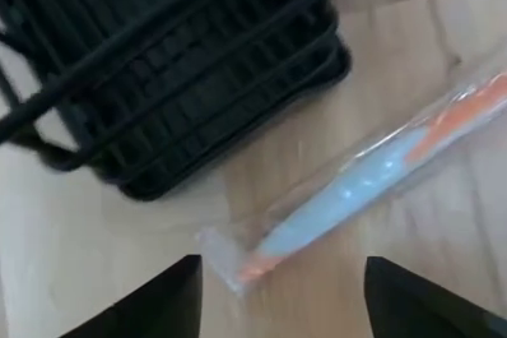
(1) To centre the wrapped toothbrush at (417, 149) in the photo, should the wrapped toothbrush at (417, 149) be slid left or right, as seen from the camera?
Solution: left
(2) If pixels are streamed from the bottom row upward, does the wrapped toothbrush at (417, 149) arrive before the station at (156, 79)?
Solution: yes
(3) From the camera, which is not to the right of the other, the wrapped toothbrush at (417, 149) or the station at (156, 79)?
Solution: the station
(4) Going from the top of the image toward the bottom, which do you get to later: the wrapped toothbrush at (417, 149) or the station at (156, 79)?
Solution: the wrapped toothbrush
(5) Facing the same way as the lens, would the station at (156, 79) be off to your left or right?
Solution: left
